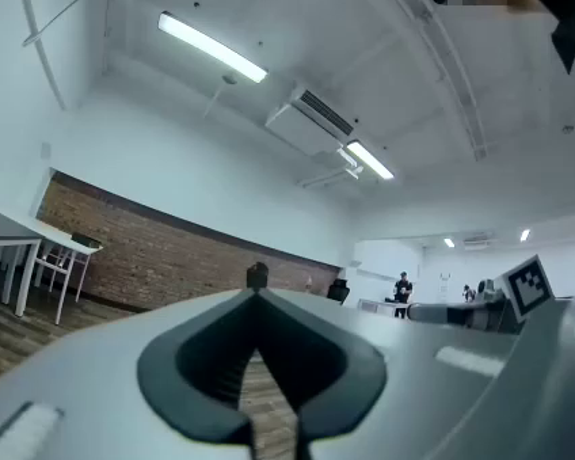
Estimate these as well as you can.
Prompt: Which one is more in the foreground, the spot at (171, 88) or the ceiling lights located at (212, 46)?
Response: the ceiling lights located at (212, 46)

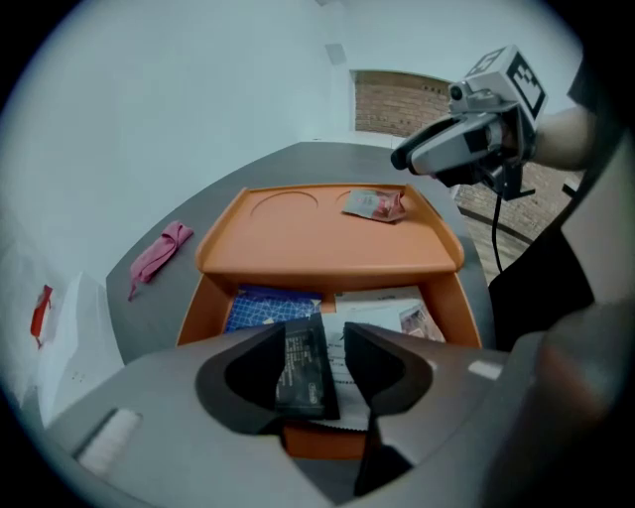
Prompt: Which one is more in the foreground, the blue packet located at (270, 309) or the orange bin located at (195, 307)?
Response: the orange bin

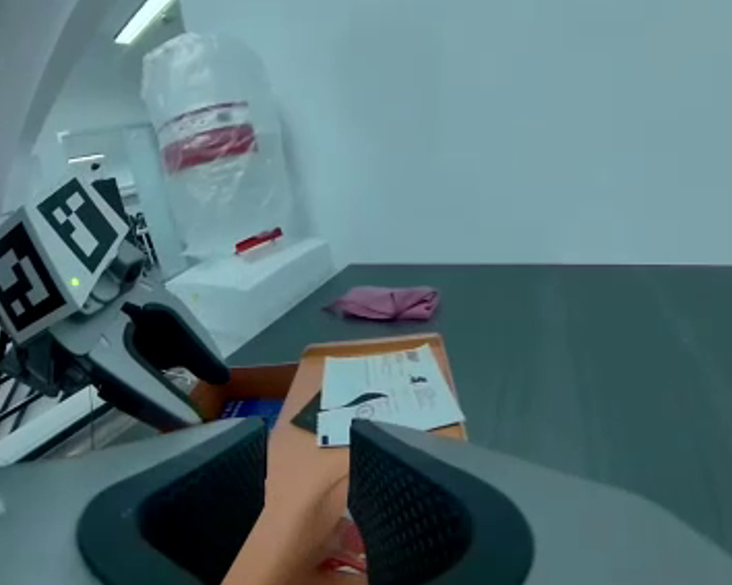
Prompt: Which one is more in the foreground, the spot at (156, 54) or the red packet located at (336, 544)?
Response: the red packet located at (336, 544)

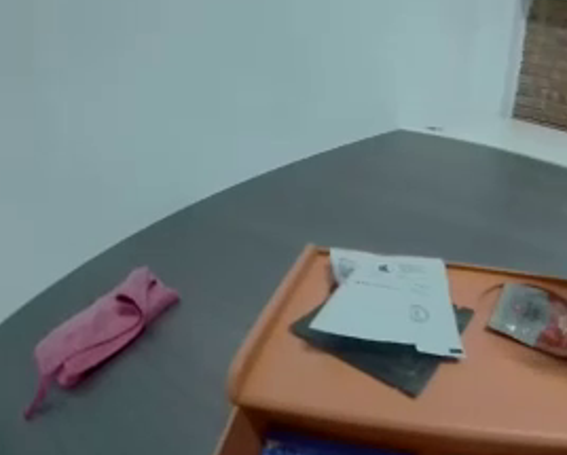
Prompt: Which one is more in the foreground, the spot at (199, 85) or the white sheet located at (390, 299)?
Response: the white sheet located at (390, 299)

